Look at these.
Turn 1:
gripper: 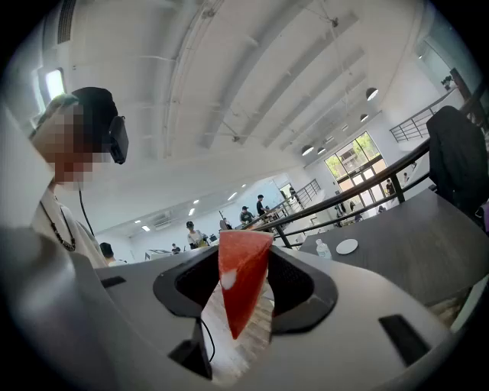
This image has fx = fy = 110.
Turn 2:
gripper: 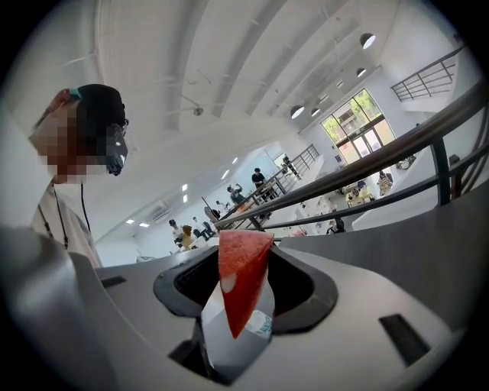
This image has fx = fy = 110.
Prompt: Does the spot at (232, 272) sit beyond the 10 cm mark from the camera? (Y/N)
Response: N.

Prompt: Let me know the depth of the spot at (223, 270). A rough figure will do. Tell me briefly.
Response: Roughly 8 cm.

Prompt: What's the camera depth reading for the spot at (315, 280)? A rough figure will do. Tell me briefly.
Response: Looks like 5 cm.

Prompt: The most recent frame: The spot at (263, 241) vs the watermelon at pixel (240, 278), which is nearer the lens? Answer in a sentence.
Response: Pretty sure it's the watermelon at pixel (240, 278).

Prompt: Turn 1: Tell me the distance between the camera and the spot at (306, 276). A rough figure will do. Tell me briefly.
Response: About 6 cm.

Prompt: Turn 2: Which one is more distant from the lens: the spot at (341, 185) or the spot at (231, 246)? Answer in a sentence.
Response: That's the spot at (341, 185).

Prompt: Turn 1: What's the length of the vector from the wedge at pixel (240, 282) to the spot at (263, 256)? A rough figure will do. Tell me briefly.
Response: Somewhere around 3 cm.

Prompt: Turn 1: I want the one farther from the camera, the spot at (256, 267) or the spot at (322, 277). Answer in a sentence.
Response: It would be the spot at (256, 267).

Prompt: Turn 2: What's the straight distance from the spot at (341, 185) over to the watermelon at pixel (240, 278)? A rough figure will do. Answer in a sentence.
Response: They're about 50 cm apart.

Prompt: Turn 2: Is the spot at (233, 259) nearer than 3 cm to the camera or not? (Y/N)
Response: N.

